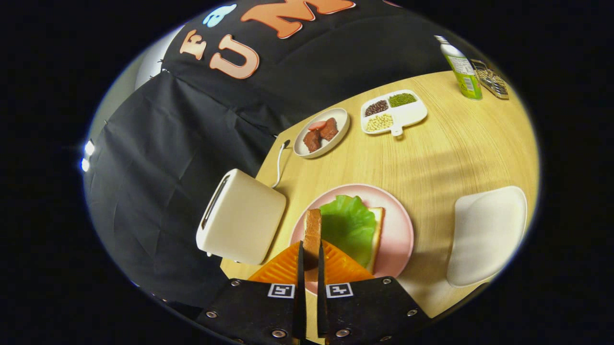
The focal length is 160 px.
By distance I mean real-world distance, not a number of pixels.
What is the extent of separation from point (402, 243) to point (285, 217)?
0.928 feet

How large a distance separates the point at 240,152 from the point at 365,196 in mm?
1015

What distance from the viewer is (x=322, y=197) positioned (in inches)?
11.24

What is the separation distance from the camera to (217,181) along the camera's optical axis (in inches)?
36.00

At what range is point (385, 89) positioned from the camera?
0.376 m

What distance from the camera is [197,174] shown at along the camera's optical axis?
0.820 metres

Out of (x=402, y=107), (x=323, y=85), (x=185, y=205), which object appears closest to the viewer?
(x=402, y=107)

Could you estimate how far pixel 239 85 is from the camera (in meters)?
0.718

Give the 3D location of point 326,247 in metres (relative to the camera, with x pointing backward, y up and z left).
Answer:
(-0.127, -0.070, -0.014)

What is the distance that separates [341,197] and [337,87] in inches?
23.60

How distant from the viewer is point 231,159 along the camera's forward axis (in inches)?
39.63

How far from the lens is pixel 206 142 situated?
882mm

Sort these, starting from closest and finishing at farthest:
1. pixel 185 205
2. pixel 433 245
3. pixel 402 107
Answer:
pixel 433 245
pixel 402 107
pixel 185 205

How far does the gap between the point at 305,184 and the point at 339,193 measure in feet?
0.475

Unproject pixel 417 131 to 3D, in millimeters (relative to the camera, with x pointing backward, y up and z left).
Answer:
(-236, 102, -201)

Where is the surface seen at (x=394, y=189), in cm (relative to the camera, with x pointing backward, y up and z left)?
(-22.5, -1.9, -13.3)

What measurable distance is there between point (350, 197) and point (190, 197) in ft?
3.198

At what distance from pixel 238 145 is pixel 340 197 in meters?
0.988

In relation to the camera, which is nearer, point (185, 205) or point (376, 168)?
point (376, 168)

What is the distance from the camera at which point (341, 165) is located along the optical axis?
34.1cm

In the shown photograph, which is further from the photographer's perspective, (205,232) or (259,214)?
(259,214)

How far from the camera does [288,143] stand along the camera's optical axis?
25.63 inches

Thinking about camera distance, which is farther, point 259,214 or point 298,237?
point 259,214
